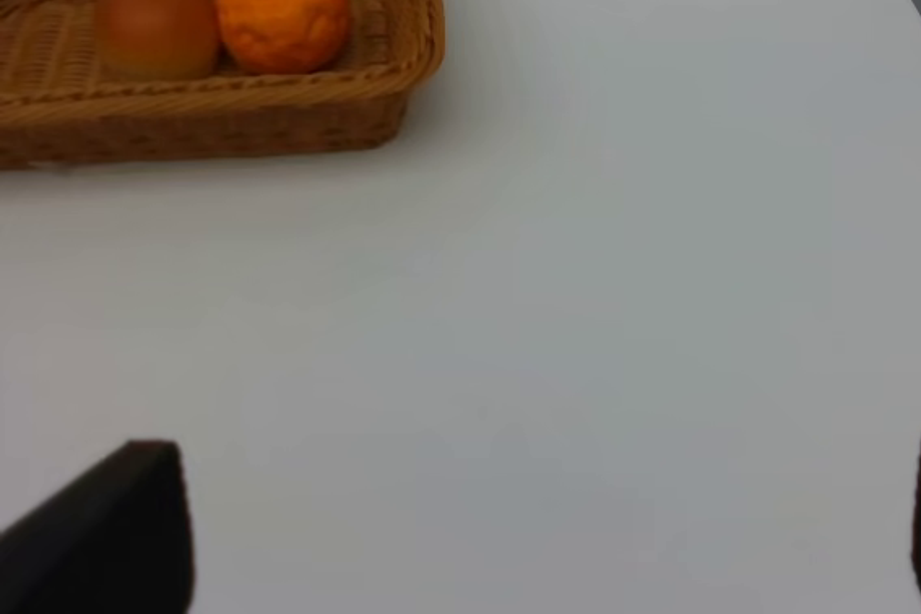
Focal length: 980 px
the tan basket near (x=213, y=111) distance (gripper tips): 39.3 centimeters
